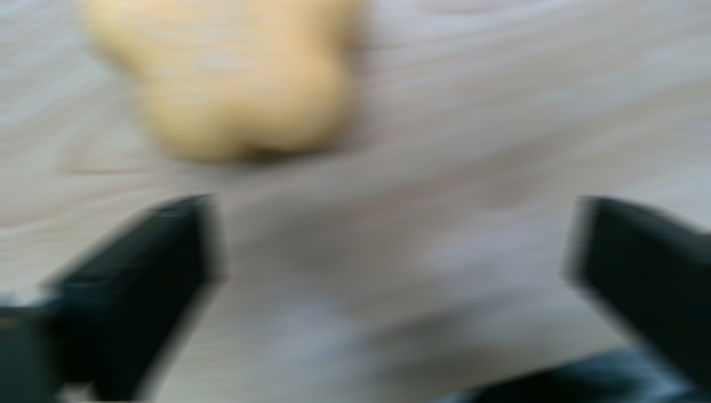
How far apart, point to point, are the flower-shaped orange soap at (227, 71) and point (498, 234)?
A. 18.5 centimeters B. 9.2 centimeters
B.

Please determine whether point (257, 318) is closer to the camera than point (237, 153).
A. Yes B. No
B.

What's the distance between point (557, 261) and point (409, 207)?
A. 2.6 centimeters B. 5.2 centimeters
B.

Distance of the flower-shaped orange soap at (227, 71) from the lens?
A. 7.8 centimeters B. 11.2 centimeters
A.

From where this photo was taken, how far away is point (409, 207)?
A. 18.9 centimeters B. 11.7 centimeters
B.

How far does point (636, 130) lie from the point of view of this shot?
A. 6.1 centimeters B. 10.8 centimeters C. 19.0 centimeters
B.

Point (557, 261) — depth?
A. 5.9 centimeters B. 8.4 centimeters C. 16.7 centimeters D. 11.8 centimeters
D.

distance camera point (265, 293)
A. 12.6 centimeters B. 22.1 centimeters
A.

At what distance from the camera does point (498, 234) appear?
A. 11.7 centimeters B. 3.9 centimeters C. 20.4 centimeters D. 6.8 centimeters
A.

